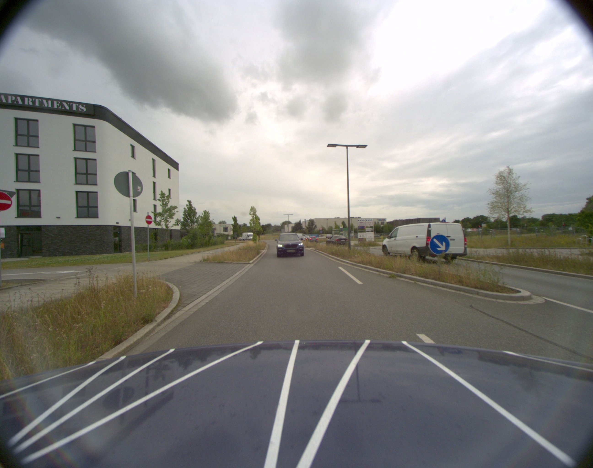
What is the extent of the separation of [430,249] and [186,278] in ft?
28.0

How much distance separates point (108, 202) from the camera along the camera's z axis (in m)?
20.7

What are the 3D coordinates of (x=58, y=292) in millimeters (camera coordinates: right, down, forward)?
(-6997, 1652, 6089)

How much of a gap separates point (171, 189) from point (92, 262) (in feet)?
79.0

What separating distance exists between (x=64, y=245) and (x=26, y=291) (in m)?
19.2

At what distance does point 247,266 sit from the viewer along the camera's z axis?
10.9 m

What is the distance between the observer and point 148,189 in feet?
89.8

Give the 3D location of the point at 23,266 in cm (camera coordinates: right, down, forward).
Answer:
(-1686, 185, 1282)

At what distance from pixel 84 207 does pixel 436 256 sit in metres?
28.3

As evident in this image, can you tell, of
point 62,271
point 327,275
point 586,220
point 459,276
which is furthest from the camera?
point 586,220

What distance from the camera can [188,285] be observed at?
22.7ft

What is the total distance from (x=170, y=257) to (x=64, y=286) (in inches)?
338

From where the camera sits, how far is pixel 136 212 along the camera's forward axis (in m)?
24.8

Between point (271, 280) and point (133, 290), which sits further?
point (271, 280)

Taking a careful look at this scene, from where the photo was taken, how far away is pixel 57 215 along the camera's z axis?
1928cm

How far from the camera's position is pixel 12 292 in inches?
235

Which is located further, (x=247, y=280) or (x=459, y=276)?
(x=247, y=280)

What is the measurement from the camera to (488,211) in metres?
18.3

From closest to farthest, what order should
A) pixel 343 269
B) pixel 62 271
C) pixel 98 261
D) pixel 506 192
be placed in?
pixel 343 269 → pixel 62 271 → pixel 98 261 → pixel 506 192

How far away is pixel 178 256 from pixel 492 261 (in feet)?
63.1

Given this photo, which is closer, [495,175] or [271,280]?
[271,280]

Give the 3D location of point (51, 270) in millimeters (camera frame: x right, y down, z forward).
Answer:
(-13198, 1820, 11175)

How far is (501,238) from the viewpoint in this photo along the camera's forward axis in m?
24.3
